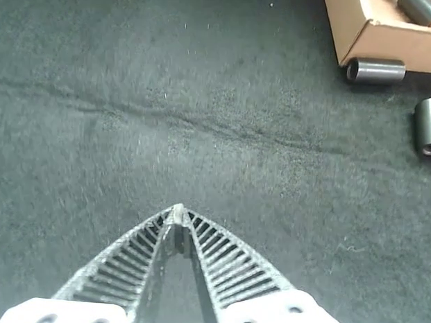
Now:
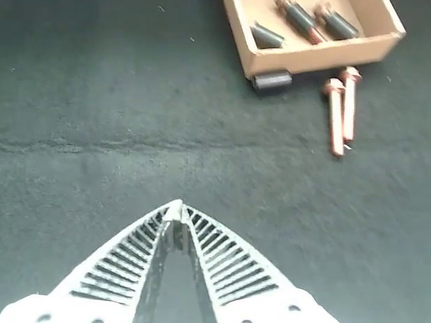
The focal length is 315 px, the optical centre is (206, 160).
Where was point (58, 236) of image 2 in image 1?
[24, 222]
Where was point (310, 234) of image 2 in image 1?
[415, 306]
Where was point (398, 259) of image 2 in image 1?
out of view
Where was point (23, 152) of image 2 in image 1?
[9, 93]
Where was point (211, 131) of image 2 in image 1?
[279, 121]
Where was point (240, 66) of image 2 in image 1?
[330, 48]
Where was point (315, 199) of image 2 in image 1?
[425, 253]
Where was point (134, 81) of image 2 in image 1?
[185, 37]
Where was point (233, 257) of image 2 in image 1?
on the gripper
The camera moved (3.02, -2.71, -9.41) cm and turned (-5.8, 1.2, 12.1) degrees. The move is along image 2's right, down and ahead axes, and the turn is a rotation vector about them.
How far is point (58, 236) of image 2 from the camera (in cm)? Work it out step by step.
Match in image 1: (24, 222)
Lens distortion: small
Without the rotation = (24, 222) rotated by (5.8, -1.2, -12.1) degrees = (33, 227)
Shift in x = 33 − 58 = -25 px
Pixels from centre = 33 − 206 = -173 px
Depth = (focal length × move right − pixels from centre × move ahead) / shift = (315 × 3.02 − (-173) × (-9.41)) / (-25) = (951.3 − 1627.93) / (-25) = -676.63 / (-25) = 27.1 cm
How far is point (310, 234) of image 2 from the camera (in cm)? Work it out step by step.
Match in image 1: (415, 306)
Lens distortion: small
Without the rotation = (415, 306) rotated by (5.8, -1.2, -12.1) degrees = (420, 224)
Shift in x = 420 − 310 = 110 px
Pixels from centre = 420 − 206 = 214 px
Depth = (focal length × move right − pixels from centre × move ahead) / shift = (315 × 3.02 − 214 × (-9.41)) / 110 = (951.3 − (-2013.74)) / 110 = 2965.04 / 110 = 27.0 cm
